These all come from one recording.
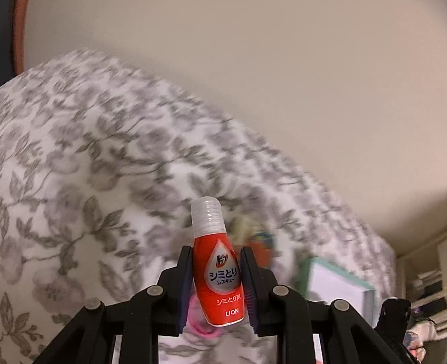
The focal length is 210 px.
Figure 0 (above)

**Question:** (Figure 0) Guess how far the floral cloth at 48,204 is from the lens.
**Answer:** About 20.6cm

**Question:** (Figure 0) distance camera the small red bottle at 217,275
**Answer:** About 10.1cm

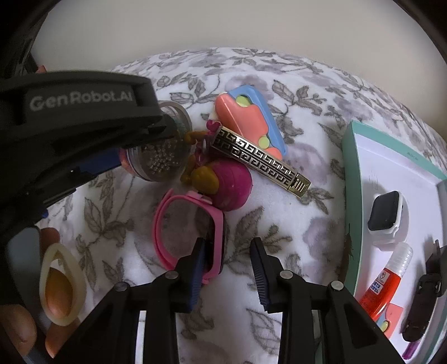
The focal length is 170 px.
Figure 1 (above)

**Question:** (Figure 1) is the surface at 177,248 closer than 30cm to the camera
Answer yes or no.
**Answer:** Yes

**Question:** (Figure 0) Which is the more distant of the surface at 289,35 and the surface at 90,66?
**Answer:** The surface at 90,66

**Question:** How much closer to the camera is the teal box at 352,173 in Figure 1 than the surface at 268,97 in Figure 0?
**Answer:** 31.5cm

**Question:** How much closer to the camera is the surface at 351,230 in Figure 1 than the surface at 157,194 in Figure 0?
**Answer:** 18.6cm

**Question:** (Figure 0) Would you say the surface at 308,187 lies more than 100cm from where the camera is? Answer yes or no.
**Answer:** No

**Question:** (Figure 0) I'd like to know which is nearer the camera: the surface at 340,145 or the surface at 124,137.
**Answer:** The surface at 124,137

